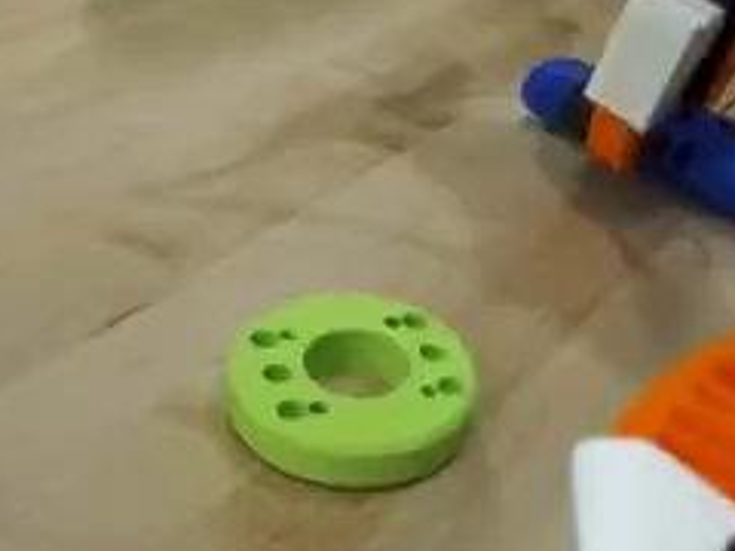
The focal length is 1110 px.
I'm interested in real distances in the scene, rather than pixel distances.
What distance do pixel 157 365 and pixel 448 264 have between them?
13.7cm

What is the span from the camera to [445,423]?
0.38 metres

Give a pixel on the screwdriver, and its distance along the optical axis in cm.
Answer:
(730, 176), 53.0 cm

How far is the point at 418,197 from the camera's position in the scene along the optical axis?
1.749ft

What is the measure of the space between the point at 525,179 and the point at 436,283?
0.354ft

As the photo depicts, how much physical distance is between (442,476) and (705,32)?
0.24 m

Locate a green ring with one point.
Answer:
(350,387)

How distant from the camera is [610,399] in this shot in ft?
1.40

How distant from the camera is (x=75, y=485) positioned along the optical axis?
36.9cm

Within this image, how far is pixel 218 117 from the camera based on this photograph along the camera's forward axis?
57.7 centimetres

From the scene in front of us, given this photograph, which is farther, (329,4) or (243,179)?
(329,4)

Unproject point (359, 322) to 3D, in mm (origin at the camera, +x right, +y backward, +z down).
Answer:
(-2, -418, 18)

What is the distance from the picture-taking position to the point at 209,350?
429 millimetres

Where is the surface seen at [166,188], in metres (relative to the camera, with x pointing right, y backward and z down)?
(-0.088, -0.518, -0.039)

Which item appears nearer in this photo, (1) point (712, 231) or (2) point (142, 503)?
(2) point (142, 503)

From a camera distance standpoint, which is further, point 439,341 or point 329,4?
point 329,4

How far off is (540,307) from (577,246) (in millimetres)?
56

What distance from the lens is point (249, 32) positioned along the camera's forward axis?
2.179 feet

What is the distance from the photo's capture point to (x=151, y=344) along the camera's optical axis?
42.9 centimetres
